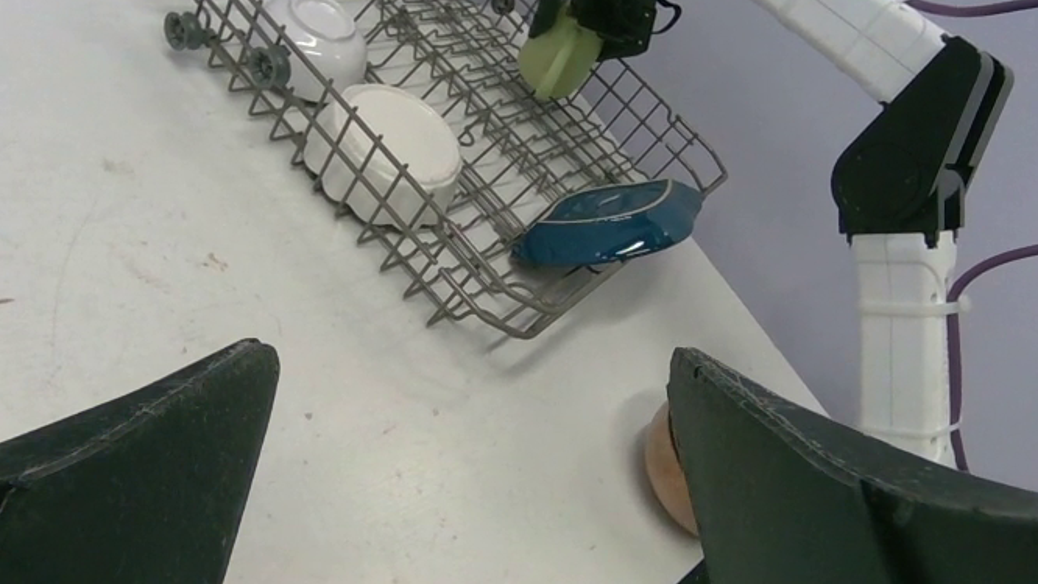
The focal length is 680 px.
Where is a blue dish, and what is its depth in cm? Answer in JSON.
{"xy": [608, 225], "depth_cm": 57.8}
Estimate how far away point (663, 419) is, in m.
0.525
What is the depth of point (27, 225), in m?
0.413
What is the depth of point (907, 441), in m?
0.470
